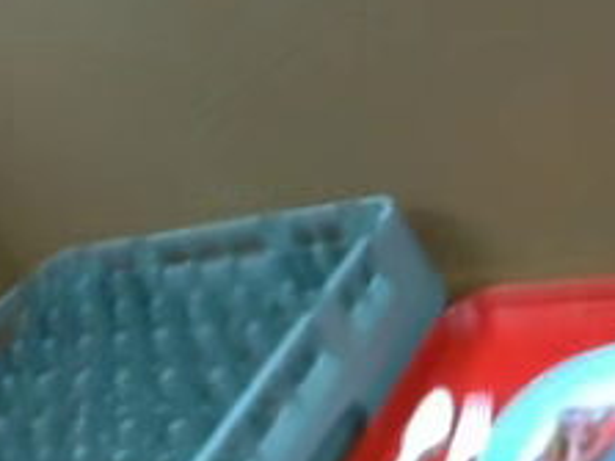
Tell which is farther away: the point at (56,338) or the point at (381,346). point at (56,338)
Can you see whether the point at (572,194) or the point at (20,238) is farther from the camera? point at (20,238)
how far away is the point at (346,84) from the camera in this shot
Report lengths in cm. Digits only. 75.0
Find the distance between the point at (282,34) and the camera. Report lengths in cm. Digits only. 75.2
